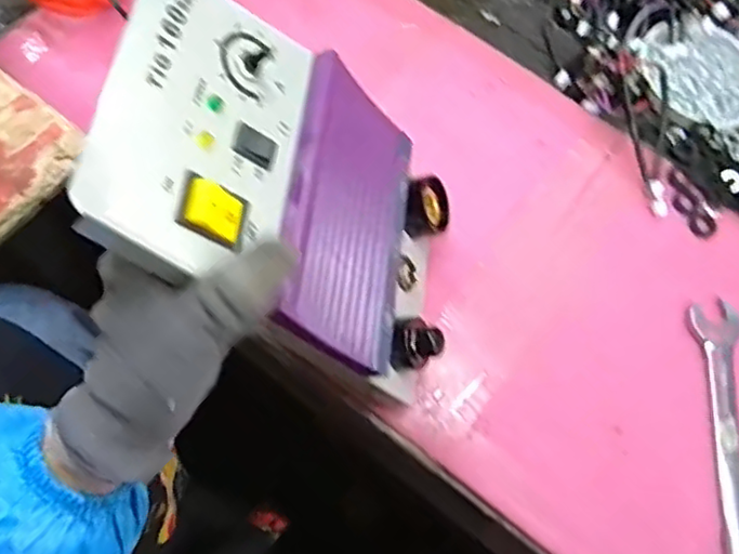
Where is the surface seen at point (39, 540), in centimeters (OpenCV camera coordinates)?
(-14.7, 11.7, 30.2)

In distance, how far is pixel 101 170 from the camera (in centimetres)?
25.3

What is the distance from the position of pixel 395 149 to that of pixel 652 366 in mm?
218

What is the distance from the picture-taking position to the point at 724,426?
16.97 inches

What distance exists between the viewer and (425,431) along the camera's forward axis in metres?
0.410

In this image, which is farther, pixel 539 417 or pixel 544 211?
pixel 544 211

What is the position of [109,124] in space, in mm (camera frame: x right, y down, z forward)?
(-100, -59, 259)

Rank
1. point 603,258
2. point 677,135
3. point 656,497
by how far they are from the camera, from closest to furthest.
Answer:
point 656,497 → point 603,258 → point 677,135

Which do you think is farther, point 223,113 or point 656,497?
point 656,497

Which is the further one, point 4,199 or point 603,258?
point 603,258

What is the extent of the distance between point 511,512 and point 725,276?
22.5 centimetres

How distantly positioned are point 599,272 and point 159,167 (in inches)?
12.34

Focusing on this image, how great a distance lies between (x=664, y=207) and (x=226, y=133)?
329mm

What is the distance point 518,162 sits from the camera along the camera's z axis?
1.625 ft

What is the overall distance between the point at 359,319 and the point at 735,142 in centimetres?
35.9

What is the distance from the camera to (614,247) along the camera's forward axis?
0.477 meters

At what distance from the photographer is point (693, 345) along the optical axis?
0.455 m

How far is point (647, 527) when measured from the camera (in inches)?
16.14

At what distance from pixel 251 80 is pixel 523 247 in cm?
23.3

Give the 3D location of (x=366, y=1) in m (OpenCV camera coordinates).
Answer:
(-0.003, -0.209, 0.513)

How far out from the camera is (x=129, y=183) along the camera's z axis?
26.1 cm

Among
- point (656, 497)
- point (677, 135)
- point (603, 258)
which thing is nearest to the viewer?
point (656, 497)

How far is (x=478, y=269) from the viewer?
46.0 cm
